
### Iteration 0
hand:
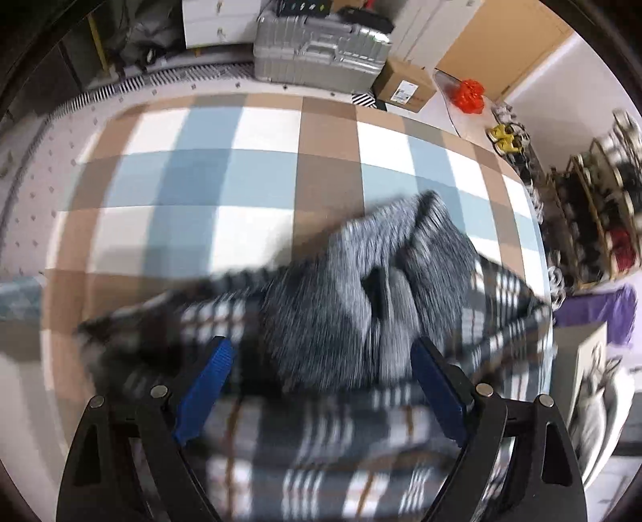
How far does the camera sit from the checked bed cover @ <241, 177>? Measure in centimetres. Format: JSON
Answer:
{"estimate_cm": 20.7}
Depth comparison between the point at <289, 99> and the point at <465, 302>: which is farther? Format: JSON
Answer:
{"estimate": "point at <289, 99>"}
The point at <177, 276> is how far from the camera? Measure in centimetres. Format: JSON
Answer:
{"estimate_cm": 17.2}
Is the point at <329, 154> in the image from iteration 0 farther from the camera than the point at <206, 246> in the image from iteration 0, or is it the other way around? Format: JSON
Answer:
{"estimate": "point at <329, 154> in the image from iteration 0"}

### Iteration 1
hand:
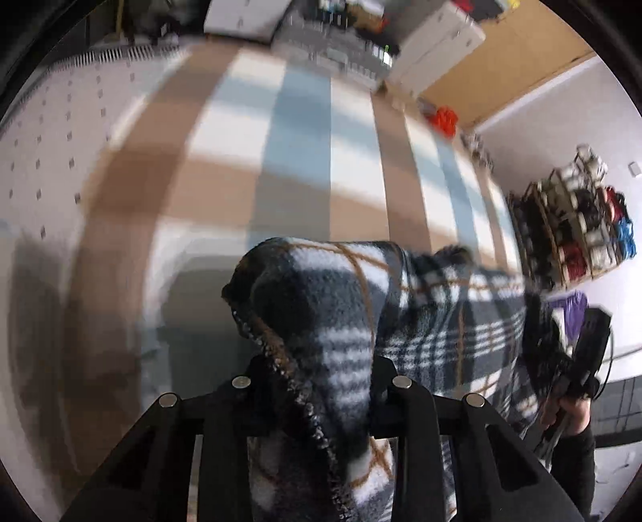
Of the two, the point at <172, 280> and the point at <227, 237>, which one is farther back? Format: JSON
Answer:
{"estimate": "point at <227, 237>"}
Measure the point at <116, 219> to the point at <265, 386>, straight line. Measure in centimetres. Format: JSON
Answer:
{"estimate_cm": 13.4}

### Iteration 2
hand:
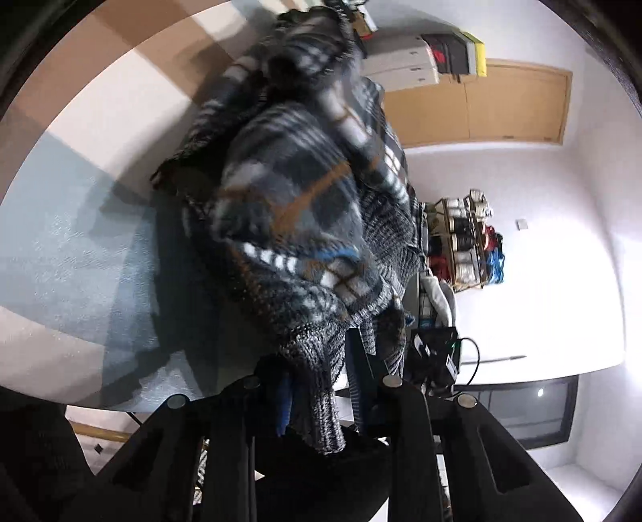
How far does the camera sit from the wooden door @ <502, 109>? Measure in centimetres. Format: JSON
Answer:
{"estimate_cm": 131.1}
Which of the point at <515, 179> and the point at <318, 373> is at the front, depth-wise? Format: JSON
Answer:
{"estimate": "point at <318, 373>"}

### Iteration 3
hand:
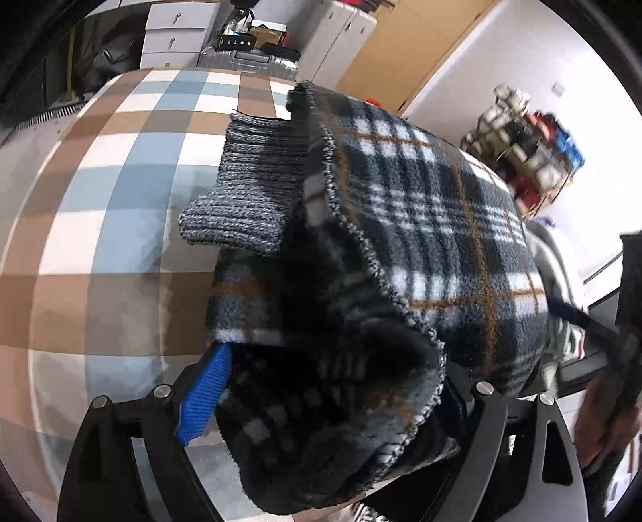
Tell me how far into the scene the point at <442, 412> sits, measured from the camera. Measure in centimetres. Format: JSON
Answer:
{"estimate_cm": 7.5}
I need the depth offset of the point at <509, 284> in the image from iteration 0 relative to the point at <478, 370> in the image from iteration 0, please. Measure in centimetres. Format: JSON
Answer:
{"estimate_cm": 5.1}
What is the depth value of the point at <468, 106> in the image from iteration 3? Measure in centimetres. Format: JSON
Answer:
{"estimate_cm": 127.3}
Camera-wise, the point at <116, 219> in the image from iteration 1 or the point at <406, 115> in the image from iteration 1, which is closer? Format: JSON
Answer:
{"estimate": "point at <116, 219> in the image from iteration 1"}
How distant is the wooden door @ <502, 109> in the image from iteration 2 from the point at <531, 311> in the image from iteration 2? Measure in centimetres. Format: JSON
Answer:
{"estimate_cm": 167.4}
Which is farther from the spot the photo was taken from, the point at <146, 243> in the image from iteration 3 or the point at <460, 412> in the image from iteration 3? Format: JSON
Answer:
{"estimate": "point at <146, 243> in the image from iteration 3"}
